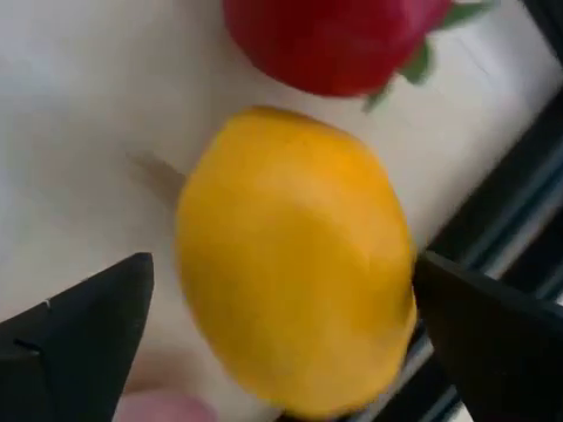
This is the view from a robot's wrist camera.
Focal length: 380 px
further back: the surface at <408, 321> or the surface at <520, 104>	The surface at <520, 104>.
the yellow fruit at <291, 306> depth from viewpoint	10 cm.
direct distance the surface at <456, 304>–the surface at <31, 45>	15 cm.
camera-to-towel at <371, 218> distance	Towel not visible.
